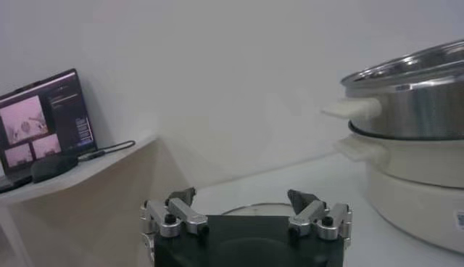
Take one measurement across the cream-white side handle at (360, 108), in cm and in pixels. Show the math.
Actual size ≈ 8.0 cm
Edge pixels: (322, 108), (381, 108)
Apparent size = 381 − 322 = 59 px
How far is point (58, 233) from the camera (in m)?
0.857
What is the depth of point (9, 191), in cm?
46.6
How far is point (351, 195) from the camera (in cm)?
46.1
